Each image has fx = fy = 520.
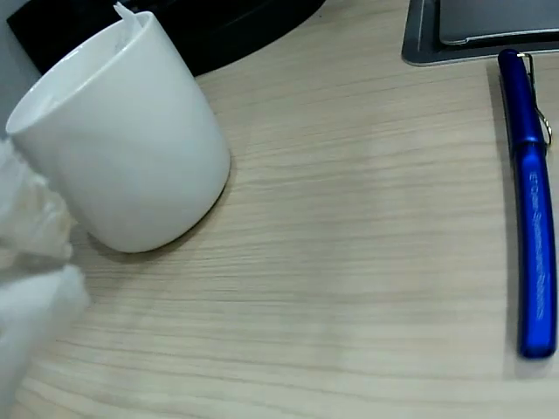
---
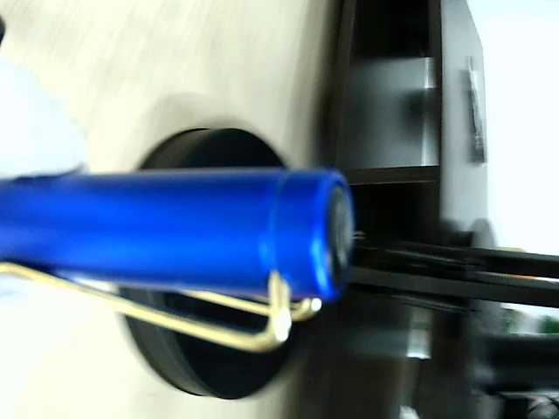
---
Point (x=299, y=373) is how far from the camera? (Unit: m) 0.366
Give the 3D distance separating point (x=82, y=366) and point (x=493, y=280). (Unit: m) 0.206
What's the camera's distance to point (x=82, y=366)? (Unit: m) 0.208
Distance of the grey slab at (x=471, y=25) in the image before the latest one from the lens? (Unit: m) 0.229
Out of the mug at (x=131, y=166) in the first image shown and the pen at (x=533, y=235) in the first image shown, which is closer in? pen
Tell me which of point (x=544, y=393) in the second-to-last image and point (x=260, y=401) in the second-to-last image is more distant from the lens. point (x=260, y=401) in the second-to-last image
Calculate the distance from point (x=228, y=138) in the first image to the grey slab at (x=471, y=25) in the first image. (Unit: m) 0.136
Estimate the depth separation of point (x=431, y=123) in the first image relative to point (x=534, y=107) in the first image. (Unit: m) 0.028
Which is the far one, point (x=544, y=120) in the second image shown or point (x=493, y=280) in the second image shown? point (x=544, y=120) in the second image shown
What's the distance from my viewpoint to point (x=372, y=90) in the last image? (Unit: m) 0.428
